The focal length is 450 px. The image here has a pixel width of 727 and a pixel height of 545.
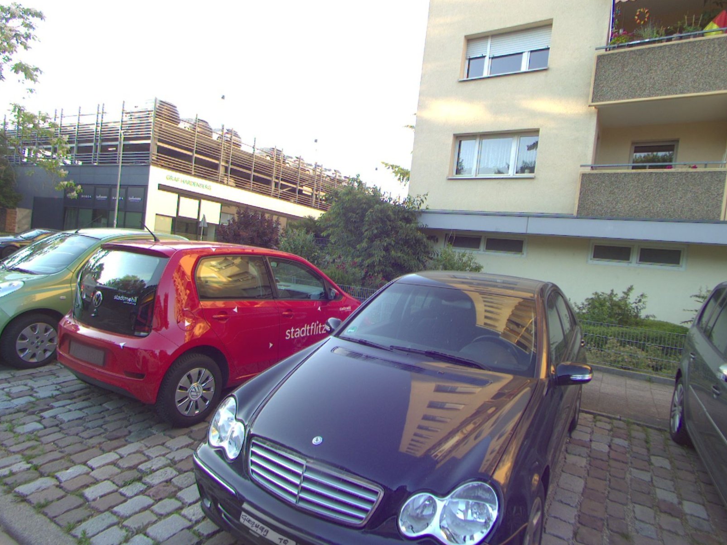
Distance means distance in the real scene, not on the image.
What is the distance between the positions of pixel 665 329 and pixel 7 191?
1427 inches

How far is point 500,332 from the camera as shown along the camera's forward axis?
3.86 m

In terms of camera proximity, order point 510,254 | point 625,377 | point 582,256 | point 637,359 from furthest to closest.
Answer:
1. point 510,254
2. point 582,256
3. point 637,359
4. point 625,377

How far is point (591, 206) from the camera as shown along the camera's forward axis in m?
10.9

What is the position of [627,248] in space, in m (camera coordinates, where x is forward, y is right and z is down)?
(10.92, 6.35, -0.56)

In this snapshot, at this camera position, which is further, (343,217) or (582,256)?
(343,217)

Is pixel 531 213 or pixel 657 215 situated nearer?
pixel 657 215

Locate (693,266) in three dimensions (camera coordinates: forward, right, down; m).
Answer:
(10.16, 7.39, -0.13)

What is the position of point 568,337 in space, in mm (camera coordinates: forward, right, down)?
(3521, 1605, 490)

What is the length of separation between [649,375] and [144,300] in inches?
275

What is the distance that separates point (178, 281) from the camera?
11.9 ft

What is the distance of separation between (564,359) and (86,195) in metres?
34.6

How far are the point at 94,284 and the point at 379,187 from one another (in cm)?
924

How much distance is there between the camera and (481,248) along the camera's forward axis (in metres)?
12.8

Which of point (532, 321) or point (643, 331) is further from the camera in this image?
point (643, 331)

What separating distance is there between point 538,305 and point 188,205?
1188 inches

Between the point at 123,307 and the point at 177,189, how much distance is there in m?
28.3

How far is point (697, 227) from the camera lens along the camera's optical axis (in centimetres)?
952

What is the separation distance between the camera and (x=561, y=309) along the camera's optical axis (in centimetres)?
356

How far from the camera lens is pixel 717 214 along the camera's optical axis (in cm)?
963

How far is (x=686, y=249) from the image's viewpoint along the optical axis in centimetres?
1028

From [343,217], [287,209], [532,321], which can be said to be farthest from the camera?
[287,209]

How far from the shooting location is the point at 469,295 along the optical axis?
3330 millimetres
